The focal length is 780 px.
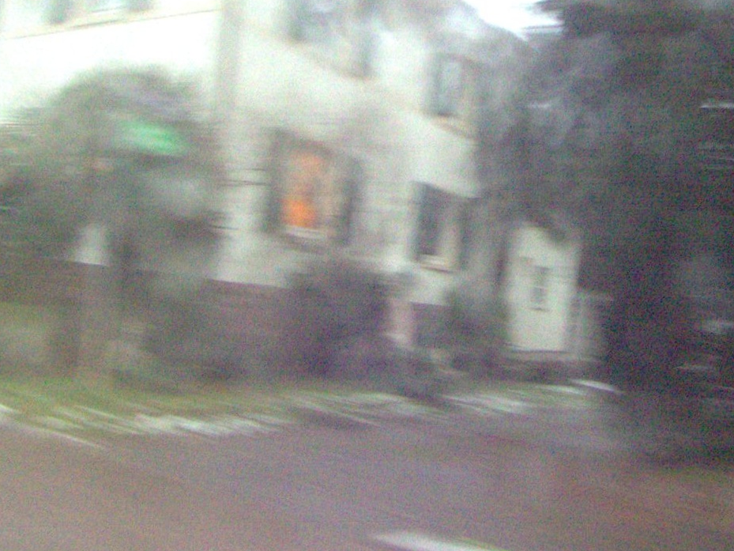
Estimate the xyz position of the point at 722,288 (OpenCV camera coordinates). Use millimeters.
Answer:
(3316, 114, 7203)

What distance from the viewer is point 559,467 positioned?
303 inches

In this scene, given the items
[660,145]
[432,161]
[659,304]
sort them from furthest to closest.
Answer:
[432,161]
[659,304]
[660,145]

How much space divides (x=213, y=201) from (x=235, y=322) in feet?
8.94

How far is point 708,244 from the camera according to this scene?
560cm

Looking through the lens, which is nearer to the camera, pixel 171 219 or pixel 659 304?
pixel 659 304

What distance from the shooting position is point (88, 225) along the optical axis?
9.77 metres

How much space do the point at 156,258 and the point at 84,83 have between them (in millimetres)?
2490

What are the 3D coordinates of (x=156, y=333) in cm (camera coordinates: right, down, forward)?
(-249, 67, 930)

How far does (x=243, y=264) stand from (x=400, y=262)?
446cm

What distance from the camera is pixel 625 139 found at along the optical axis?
6332 mm

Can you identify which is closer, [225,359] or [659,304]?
[659,304]

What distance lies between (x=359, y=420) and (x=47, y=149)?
482 cm

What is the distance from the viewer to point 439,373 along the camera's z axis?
11171mm

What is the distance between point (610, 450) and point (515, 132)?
435 centimetres

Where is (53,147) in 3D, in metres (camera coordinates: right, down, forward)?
(-3.78, -1.48, 9.56)

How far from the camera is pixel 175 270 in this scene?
9392 mm

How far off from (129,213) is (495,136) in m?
5.00

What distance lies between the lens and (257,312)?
12132mm

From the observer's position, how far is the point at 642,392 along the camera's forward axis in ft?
25.0

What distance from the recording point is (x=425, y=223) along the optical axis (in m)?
16.0

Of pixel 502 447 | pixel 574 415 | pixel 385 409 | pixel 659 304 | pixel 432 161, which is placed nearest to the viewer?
pixel 659 304

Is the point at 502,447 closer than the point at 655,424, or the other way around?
the point at 655,424
